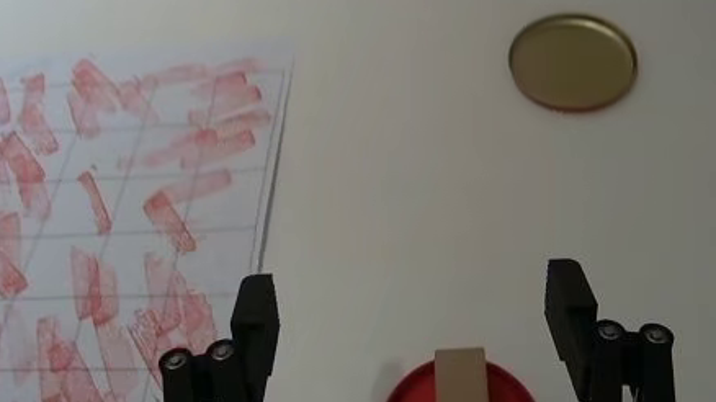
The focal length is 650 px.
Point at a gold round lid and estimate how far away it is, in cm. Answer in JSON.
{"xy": [576, 64], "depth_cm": 33.7}
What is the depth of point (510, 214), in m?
0.295
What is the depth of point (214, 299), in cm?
29.0
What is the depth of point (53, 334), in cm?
29.1
